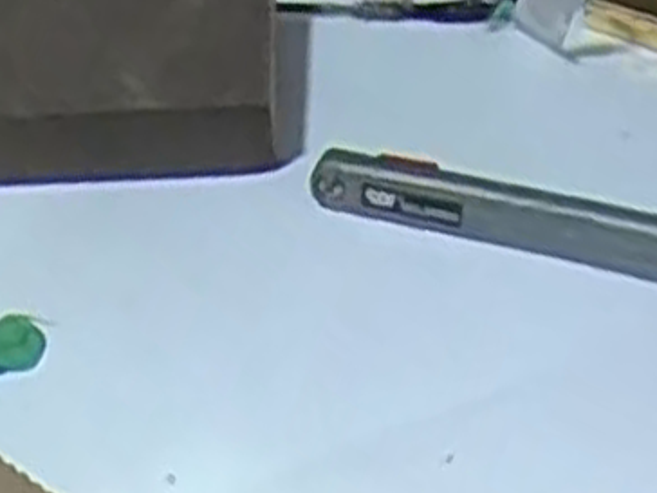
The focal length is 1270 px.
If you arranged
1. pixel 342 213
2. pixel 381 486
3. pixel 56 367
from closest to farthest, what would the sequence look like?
1. pixel 381 486
2. pixel 56 367
3. pixel 342 213

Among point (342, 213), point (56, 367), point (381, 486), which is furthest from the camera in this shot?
point (342, 213)

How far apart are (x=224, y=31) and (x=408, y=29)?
72mm

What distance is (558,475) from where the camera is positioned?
0.26 metres

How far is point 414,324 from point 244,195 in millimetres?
60

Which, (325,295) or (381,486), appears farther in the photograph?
(325,295)

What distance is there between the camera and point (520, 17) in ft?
1.19

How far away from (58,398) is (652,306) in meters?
0.14

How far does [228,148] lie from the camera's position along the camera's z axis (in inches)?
12.60

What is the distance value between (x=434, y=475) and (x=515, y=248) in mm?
68

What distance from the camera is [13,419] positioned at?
276 millimetres

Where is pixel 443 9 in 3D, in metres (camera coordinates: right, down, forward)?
(0.035, -0.072, 0.386)

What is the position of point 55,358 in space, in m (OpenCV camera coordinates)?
(-0.061, 0.025, 0.287)

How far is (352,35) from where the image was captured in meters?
0.38

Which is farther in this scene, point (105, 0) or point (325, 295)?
point (105, 0)

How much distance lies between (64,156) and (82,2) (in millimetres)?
44

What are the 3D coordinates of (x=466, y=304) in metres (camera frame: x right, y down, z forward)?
(0.032, 0.013, 0.292)

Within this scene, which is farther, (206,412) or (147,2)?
(147,2)

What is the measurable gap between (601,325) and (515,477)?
0.05 meters

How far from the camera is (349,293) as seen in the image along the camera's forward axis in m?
0.30

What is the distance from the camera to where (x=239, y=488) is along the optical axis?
0.26 metres

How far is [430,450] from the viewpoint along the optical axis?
0.864 ft

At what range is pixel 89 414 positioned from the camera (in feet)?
0.91
